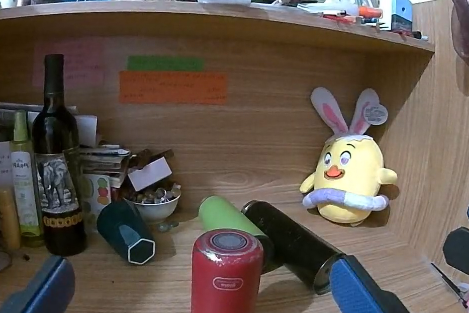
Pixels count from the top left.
the green cup at pixel (120, 223) how wide
Use a full sentence.
Answer: A grasp on the green cup at pixel (120, 223) requires a jaw opening of about 6.1 cm.
